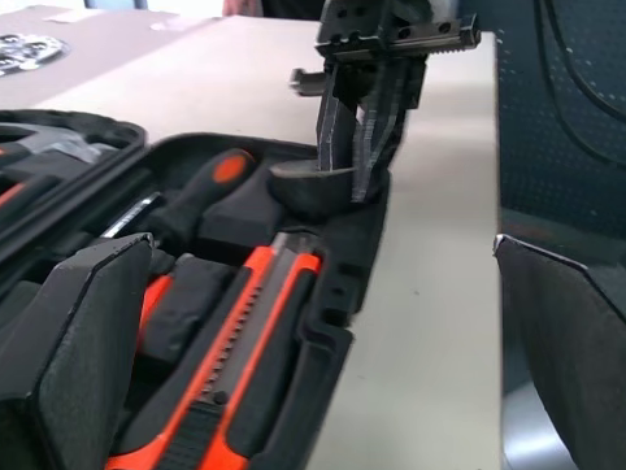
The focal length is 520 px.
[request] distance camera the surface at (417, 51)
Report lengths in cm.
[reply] That's 24.7 centimetres.
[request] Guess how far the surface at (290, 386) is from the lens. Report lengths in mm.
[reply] The camera is 165 millimetres from the surface at (290, 386).
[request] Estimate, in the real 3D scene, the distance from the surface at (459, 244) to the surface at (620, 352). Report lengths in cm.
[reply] Approximately 19.2 centimetres.
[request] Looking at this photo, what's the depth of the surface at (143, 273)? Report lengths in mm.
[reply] Somewhere near 100 millimetres.
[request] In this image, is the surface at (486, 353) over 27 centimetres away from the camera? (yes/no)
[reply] No
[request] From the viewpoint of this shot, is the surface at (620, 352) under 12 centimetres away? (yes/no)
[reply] Yes
